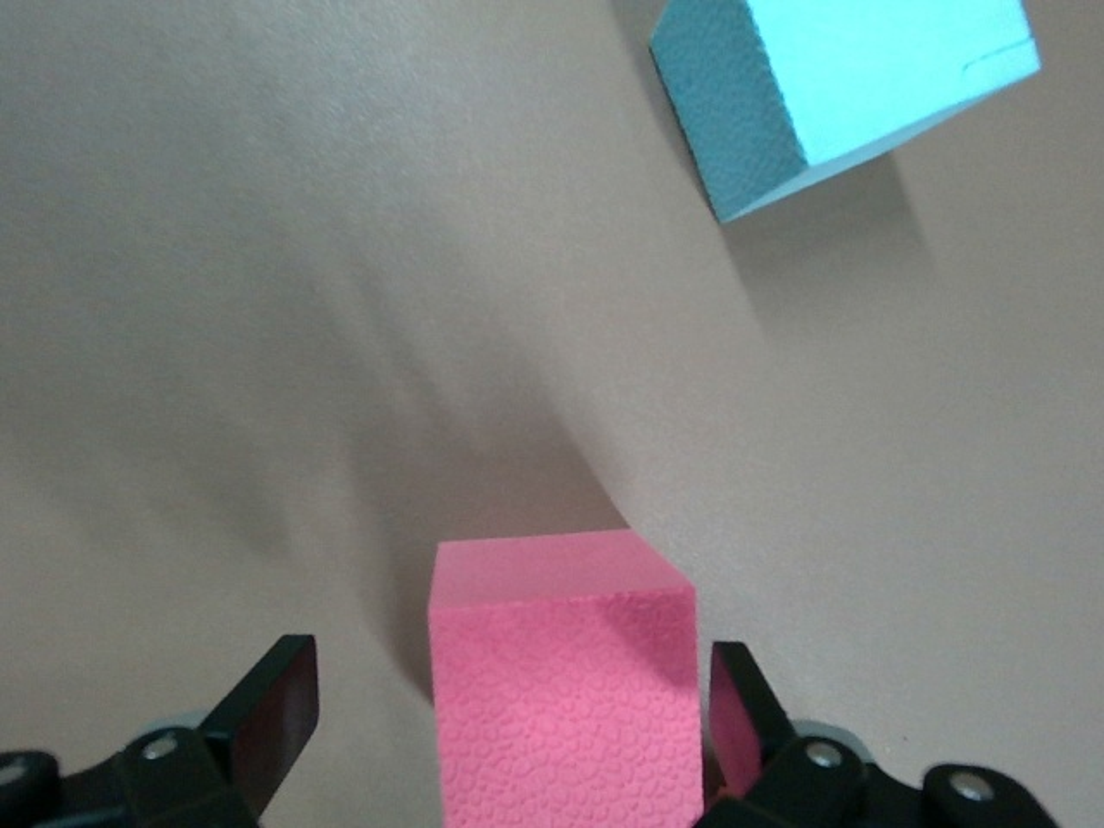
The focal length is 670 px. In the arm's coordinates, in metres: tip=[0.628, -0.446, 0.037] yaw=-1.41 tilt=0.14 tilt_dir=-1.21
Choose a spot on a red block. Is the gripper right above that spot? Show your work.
Red block: pixel (568, 692)
Where the gripper would land: (515, 674)
Gap right in the image ~ 0.011 m
Gap up in the image ~ 0.003 m
Image right, in the arm's axes = (cos(yaw), sin(yaw)) = (cos(-1.41), sin(-1.41)) = (0.160, -0.987)
Image up, in the arm's axes = (-sin(yaw), cos(yaw)) = (0.987, 0.160)
Move = gap right * image right + gap up * image up = 0.011 * (0.160, -0.987) + 0.003 * (0.987, 0.160) = (0.005, -0.010) m
Target = tip + move = (0.628, -0.446) + (0.005, -0.010) = (0.633, -0.456) m
Distance to move = sqrt(0.005**2 + (-0.010)**2) = 0.011 m
Lined up (within 0.02 m)? 0.011 < 0.02, so yes
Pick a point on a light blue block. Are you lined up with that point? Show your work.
Light blue block: pixel (846, 88)
Where the gripper would land: (515, 674)
Gap right in the image ~ 0.075 m
Gap up in the image ~ 0.136 m
Image right, in the arm's axes = (cos(yaw), sin(yaw)) = (cos(-1.41), sin(-1.41)) = (0.160, -0.987)
Image up, in the arm's axes = (-sin(yaw), cos(yaw)) = (0.987, 0.160)
Move = gap right * image right + gap up * image up = 0.075 * (0.160, -0.987) + 0.136 * (0.987, 0.160) = (0.146, -0.052) m
Target = tip + move = (0.628, -0.446) + (0.146, -0.052) = (0.774, -0.498) m
Distance to move = sqrt(0.146**2 + (-0.052)**2) = 0.155 m
Lined up (within 0.02 m)? 0.155 >= 0.02, so no
